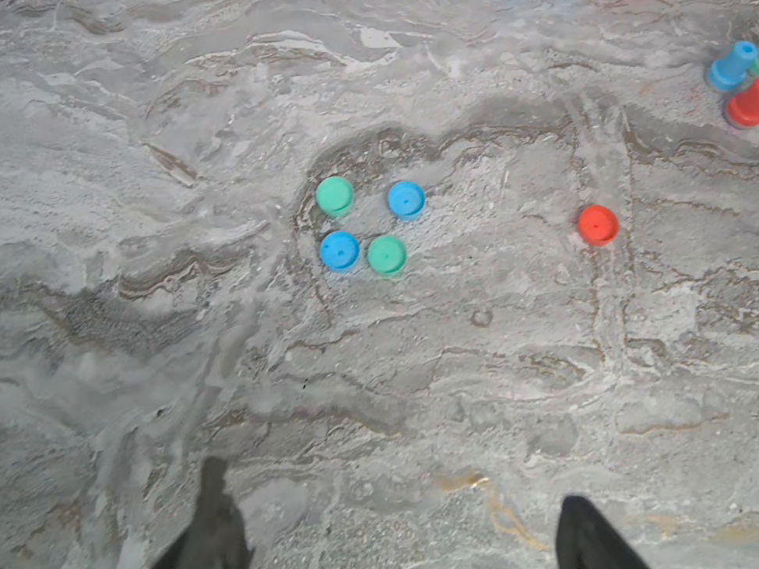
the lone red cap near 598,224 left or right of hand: right
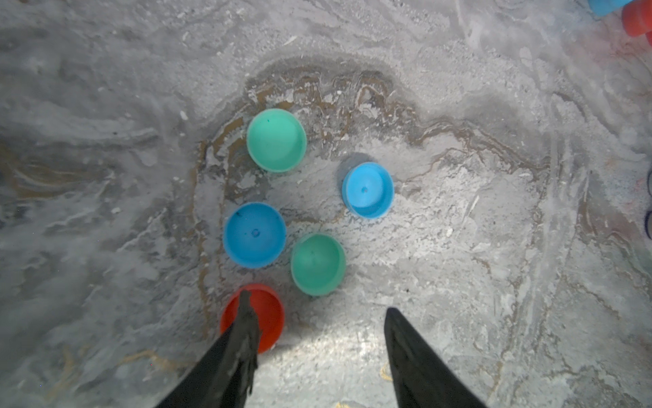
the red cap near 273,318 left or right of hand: left
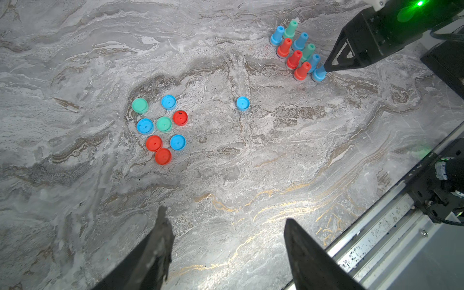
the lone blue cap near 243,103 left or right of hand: right
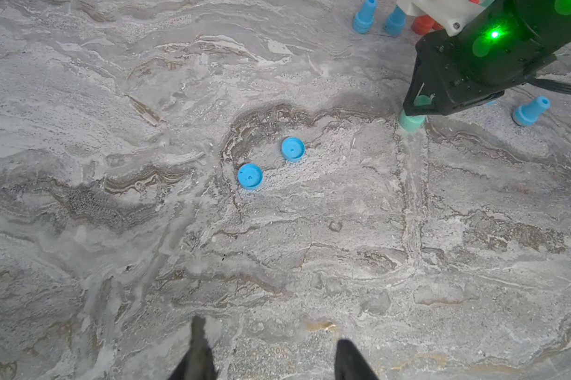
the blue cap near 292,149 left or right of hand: right
